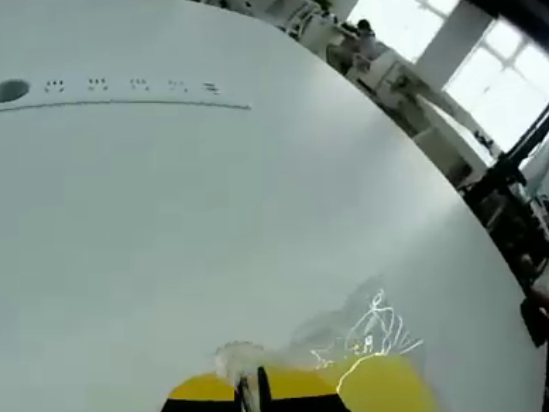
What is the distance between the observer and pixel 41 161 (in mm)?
150

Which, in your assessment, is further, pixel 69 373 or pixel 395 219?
pixel 395 219

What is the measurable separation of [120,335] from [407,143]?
2.014ft

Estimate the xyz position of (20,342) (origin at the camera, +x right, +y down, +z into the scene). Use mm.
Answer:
(-110, 58, 85)

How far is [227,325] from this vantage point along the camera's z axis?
0.475 feet

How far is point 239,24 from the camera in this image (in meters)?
0.653

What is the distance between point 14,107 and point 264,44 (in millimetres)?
542

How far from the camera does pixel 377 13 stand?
14.138 ft

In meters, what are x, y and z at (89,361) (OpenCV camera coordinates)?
(-0.079, 0.067, 0.098)

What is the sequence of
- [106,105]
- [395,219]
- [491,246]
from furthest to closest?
[491,246] > [395,219] > [106,105]

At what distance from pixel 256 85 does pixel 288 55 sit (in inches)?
11.40

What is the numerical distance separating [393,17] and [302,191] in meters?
5.490

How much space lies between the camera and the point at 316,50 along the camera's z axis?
3851 millimetres

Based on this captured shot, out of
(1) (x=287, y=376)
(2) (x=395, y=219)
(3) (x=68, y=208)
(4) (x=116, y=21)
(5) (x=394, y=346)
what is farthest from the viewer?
(4) (x=116, y=21)

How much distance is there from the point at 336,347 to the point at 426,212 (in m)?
0.285

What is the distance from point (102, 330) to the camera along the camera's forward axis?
0.363 ft

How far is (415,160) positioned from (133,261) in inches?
20.58

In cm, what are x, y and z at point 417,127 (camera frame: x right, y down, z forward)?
(217.9, -121.6, 409.2)

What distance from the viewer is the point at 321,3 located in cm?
375.2

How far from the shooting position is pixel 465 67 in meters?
3.521

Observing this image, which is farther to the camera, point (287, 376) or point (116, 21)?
point (116, 21)

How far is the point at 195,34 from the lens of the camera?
44.8 cm

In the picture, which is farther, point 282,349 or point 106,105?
point 106,105
